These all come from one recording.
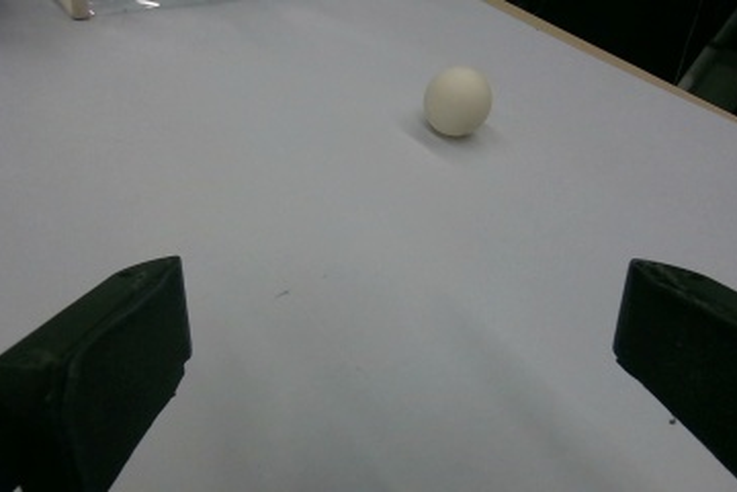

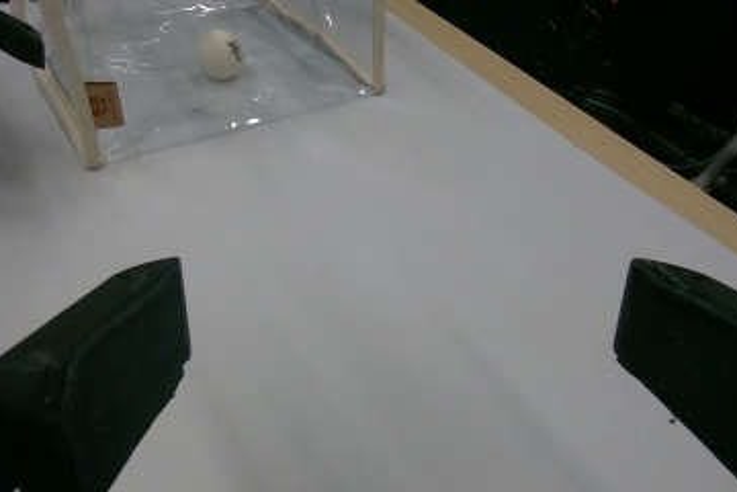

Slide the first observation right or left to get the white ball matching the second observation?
left
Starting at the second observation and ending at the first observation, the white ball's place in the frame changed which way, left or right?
right
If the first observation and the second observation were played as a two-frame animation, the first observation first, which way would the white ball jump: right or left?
left
